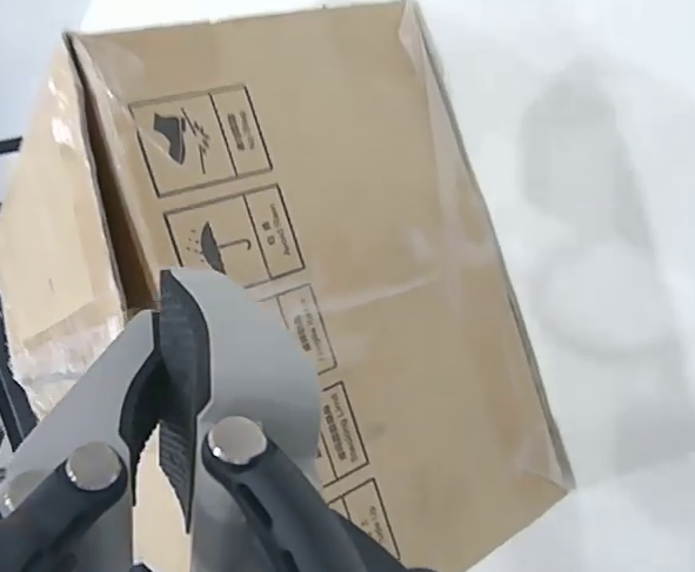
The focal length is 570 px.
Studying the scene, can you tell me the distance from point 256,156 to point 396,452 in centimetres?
12.2

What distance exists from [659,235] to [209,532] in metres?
0.207

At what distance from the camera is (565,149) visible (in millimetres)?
251

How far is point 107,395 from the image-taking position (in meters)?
0.094

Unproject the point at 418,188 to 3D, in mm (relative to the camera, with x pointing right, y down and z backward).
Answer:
(27, -38, -254)

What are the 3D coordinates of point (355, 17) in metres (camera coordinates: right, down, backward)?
(0.003, -0.111, -0.246)

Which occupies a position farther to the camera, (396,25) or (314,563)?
(396,25)

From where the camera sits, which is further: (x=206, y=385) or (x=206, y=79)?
(x=206, y=79)

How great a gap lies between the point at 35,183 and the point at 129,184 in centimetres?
10.0

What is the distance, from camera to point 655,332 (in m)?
0.250

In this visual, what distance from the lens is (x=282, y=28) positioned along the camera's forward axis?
0.725 feet

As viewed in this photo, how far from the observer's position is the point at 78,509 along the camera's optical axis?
7.1cm

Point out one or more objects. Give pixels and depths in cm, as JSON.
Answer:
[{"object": "box", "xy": [303, 298], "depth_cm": 21.1}]

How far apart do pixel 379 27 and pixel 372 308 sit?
4.79 inches

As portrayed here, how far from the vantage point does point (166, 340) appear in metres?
0.107

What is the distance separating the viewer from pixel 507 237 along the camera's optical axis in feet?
0.927

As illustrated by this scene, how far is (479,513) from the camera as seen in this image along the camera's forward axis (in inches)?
9.88

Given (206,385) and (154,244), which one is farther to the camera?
(154,244)
